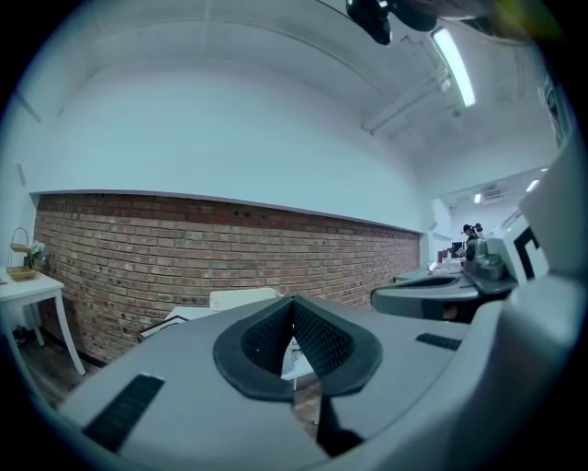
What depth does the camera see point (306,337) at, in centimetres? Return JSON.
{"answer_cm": 8.6}
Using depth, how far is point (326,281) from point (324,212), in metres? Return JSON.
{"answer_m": 0.570}
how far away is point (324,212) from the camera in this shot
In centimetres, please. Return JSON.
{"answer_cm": 102.0}
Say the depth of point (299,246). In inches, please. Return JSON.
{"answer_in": 41.5}
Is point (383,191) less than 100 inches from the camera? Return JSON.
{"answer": true}
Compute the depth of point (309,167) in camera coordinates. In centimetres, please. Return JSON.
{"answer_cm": 99.2}
